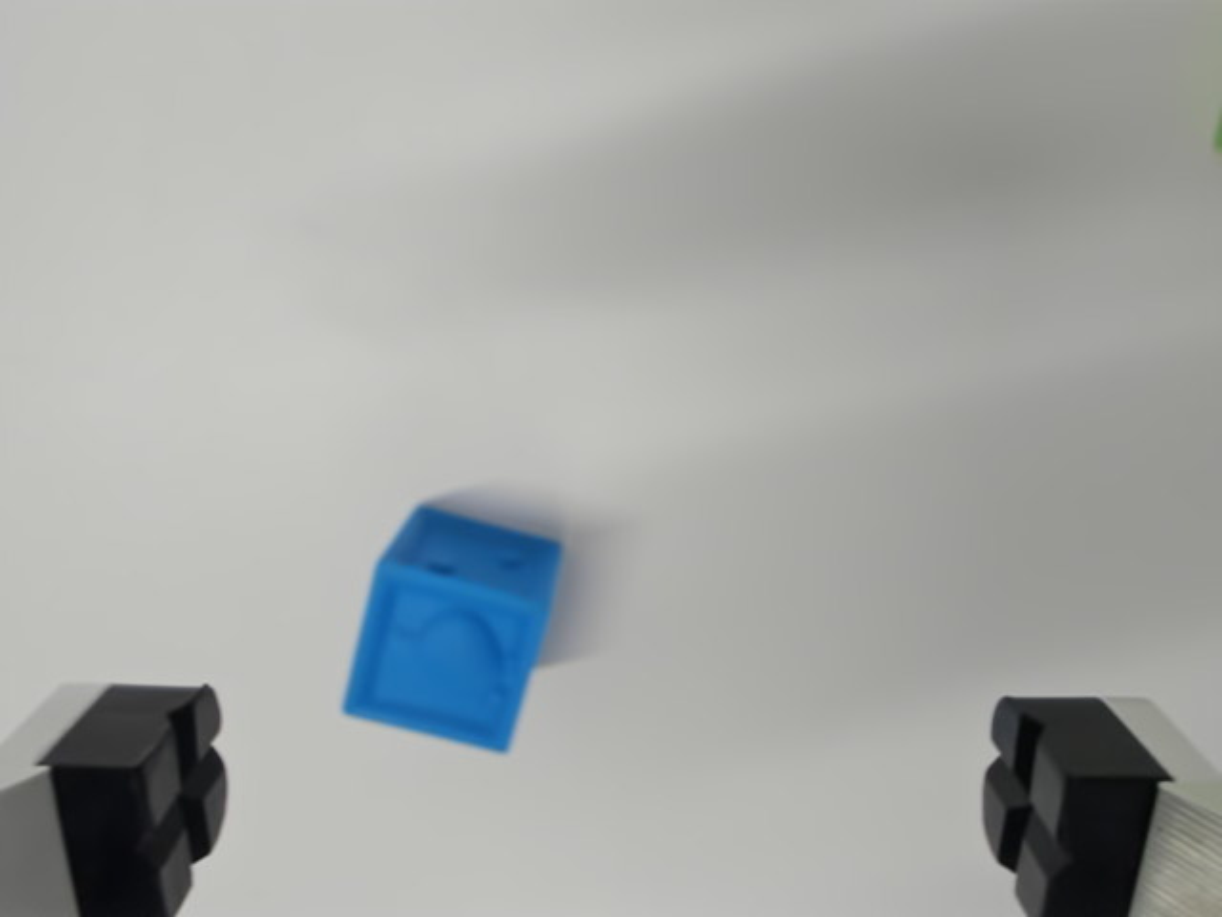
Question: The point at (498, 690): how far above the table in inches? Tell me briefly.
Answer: It's 2.0 in up.

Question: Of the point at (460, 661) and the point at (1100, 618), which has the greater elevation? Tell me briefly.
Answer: It's the point at (460, 661).

